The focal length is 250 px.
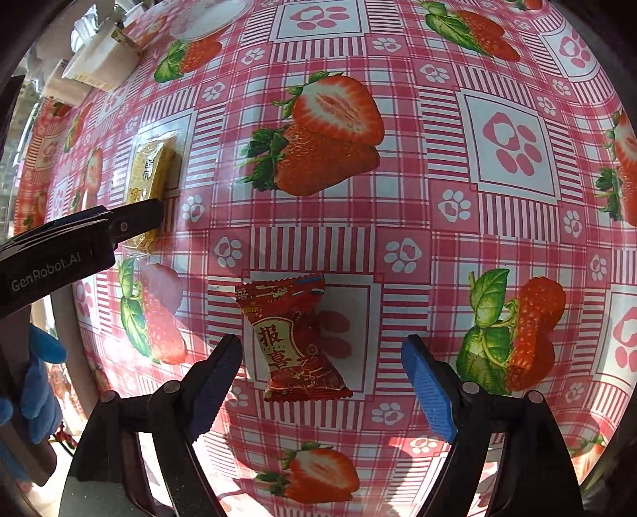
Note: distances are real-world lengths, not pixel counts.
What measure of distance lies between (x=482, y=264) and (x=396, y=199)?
64 mm

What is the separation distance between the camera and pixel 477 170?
4.72 inches

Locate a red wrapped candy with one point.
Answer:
(292,341)

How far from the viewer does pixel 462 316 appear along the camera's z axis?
4.97 inches

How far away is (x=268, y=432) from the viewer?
15.4cm

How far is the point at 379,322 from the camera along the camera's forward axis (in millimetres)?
136

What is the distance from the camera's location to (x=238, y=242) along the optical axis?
15.0cm

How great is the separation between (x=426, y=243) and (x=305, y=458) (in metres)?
0.18

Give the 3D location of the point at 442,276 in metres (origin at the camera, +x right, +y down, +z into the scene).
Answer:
(0.067, 0.004, 0.128)

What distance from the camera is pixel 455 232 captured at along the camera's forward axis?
0.411 ft

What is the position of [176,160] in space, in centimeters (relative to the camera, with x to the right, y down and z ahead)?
(-12.1, -9.0, 16.0)

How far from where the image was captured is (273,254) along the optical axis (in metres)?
0.15

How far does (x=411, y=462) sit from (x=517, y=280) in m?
0.15

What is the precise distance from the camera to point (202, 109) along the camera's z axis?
0.509 ft

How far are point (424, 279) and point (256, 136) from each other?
14.1 centimetres

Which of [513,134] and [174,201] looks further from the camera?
[174,201]
